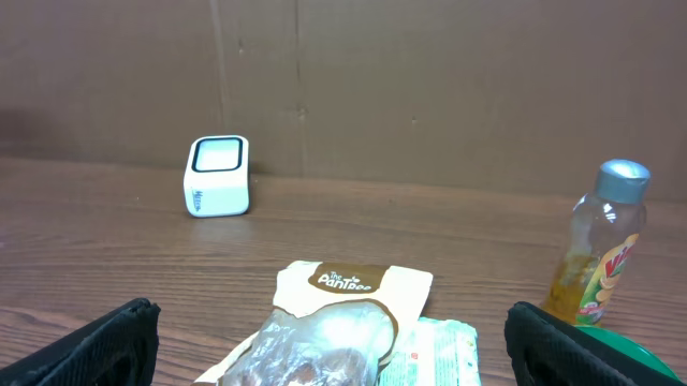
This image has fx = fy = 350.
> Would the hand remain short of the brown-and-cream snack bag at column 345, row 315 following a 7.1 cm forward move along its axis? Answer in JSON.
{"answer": true}
